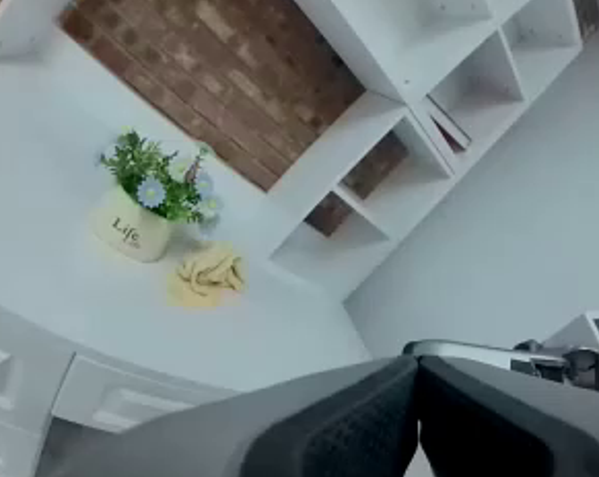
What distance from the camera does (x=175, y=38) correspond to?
0.723 m

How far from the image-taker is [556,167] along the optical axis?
0.772m

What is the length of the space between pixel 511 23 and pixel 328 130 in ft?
2.548

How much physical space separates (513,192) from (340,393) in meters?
1.061

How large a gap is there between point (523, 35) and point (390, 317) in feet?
3.708

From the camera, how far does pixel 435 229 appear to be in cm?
102.0

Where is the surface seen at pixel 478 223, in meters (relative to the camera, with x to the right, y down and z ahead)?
(0.583, -0.043, 0.909)

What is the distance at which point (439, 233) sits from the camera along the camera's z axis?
100.1 cm

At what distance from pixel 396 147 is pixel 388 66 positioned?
0.433 metres

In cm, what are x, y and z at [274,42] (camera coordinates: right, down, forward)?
(-9.6, -52.0, 77.3)

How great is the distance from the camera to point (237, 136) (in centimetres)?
90.1

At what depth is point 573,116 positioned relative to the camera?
0.791 meters

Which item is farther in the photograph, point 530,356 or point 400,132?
point 400,132

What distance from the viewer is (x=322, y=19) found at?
0.626 m

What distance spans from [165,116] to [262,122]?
0.264 metres

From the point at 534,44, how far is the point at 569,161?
0.449 meters

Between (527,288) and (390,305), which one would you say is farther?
(390,305)

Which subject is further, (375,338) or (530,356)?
(375,338)

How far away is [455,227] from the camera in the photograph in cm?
96.6

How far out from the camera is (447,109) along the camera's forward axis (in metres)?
0.894

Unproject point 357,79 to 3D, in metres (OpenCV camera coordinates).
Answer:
(0.152, -0.487, 0.872)

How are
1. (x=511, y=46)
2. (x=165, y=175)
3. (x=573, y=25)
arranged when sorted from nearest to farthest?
(x=165, y=175), (x=573, y=25), (x=511, y=46)

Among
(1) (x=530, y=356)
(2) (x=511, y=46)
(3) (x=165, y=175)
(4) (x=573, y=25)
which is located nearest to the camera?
(1) (x=530, y=356)
